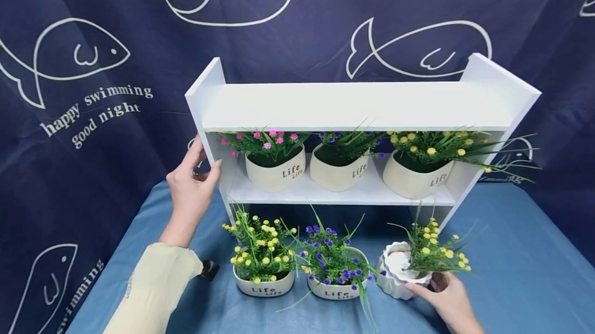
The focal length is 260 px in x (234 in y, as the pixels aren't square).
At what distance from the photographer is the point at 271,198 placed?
46.3cm

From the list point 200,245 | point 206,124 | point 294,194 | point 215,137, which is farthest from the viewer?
point 200,245

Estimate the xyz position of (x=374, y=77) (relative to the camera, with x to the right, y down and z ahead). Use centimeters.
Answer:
(14.3, -18.5, 49.8)

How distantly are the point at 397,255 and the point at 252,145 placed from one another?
369 mm

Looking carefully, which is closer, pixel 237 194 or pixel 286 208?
pixel 237 194

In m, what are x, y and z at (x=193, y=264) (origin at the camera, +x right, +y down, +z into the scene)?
(-0.143, 0.148, 0.358)

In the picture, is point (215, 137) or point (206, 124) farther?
point (215, 137)

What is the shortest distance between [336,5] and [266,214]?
0.49 m

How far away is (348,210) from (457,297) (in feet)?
0.87

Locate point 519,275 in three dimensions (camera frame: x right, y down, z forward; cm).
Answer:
(42.9, 23.3, 52.9)

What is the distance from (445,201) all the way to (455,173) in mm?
57

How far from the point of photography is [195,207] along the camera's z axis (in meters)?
0.37

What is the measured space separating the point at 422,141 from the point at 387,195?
12.4 centimetres

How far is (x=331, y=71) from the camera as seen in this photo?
0.49 meters

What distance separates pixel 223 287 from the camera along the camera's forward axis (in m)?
0.52

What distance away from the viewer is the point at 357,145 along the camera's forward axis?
0.42 m

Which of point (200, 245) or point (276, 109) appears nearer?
point (276, 109)

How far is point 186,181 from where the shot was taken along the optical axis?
1.190 feet

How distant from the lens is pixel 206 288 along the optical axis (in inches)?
20.29

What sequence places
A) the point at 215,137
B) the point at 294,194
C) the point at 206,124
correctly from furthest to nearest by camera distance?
the point at 294,194 > the point at 215,137 > the point at 206,124

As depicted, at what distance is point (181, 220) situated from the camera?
1.194ft

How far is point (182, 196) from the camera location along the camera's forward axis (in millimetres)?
362

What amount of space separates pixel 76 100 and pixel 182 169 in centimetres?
32.7
